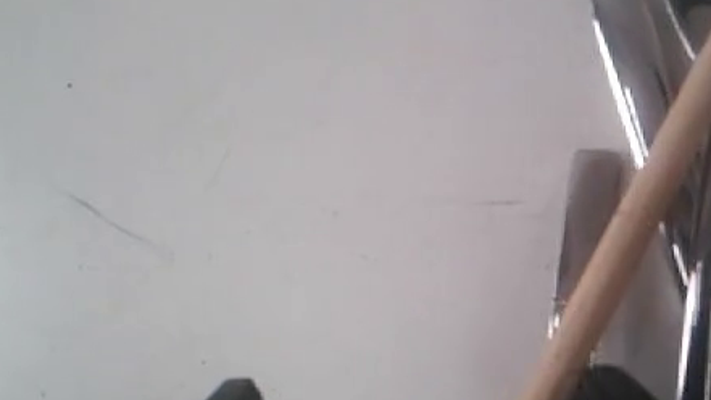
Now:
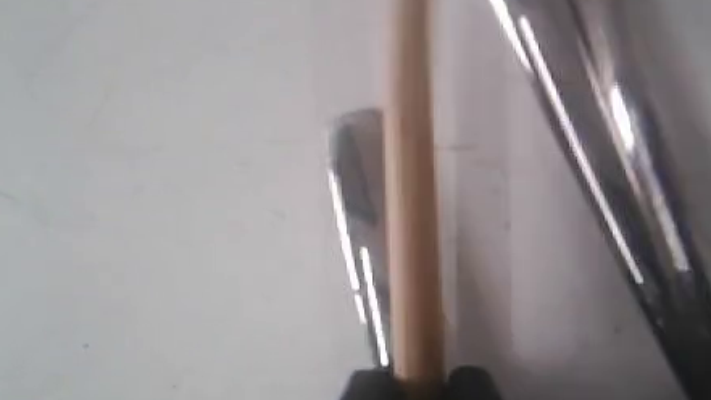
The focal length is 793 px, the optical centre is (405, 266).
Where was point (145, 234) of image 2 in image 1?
[261, 294]
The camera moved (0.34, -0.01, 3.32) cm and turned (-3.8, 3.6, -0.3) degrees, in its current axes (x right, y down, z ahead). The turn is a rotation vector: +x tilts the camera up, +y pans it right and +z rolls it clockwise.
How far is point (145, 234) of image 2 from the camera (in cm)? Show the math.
Same point in image 1: (261, 294)
Lens distortion: small
With the camera's turn undone = (261, 294) rotated by (3.8, -3.6, 0.3) degrees = (209, 240)
Parallax in x = 209 - 145 = 64 px
Pixels from centre = 209 - 405 = -196 px
Depth = (focal length * move right - pixels from centre * move ahead) / parallax = (793 * 0.34 - (-196) * 3.32) / 64 = (269.62 - (-650.72)) / 64 = 920.34 / 64 = 14.4 cm
